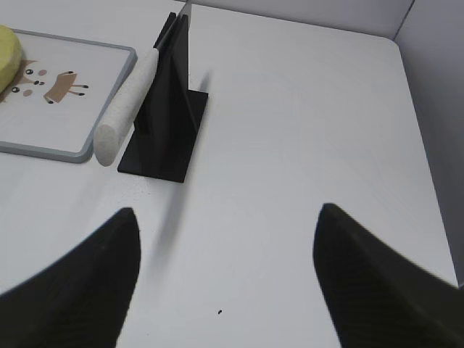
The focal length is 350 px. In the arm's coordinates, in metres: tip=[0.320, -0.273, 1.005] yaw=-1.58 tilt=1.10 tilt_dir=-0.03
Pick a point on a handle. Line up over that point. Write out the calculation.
Handle: at (113, 127)
Going straight down, the gripper lands: below the picture
Error right in the picture ~ -0.079 m
Error up in the picture ~ 0.127 m
Picture right, in the arm's axes = (cos(yaw), sin(yaw)) = (cos(-1.58), sin(-1.58)) = (-0.009, -1.000)
Picture up, in the arm's axes = (-sin(yaw), cos(yaw)) = (1.000, -0.009)
Move = error right * picture right + error up * picture up = -0.079 * (-0.009, -1.000) + 0.127 * (1.000, -0.009) = (0.128, 0.078) m
New position = tip + move = (0.320, -0.273) + (0.128, 0.078) = (0.448, -0.195) m
Distance to move = sqrt(0.128**2 + 0.078**2) = 0.150 m
Lined up before the move (within 0.02 m)? 0.150 >= 0.02, so no
